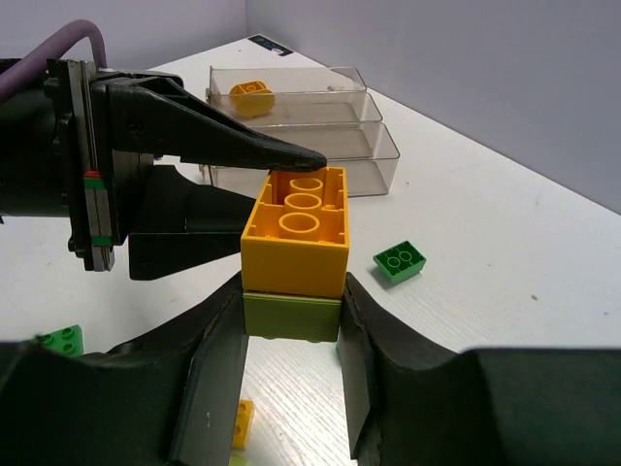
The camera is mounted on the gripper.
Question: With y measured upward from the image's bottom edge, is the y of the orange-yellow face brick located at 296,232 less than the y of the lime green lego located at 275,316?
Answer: No

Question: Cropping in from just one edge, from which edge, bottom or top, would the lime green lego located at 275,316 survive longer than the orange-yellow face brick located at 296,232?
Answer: Top

